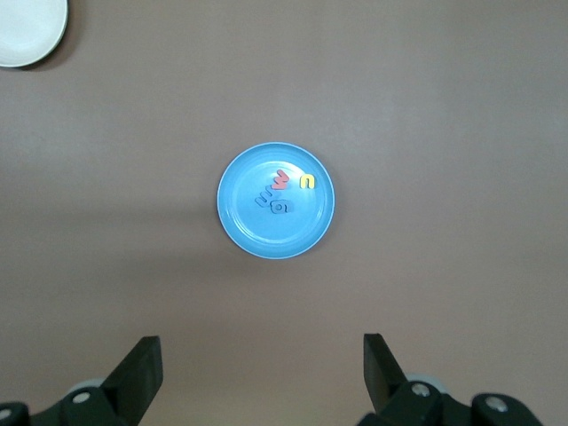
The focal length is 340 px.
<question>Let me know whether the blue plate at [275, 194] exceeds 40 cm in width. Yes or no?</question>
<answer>no</answer>
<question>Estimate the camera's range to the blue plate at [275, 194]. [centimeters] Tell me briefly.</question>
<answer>About 59.5 cm.</answer>
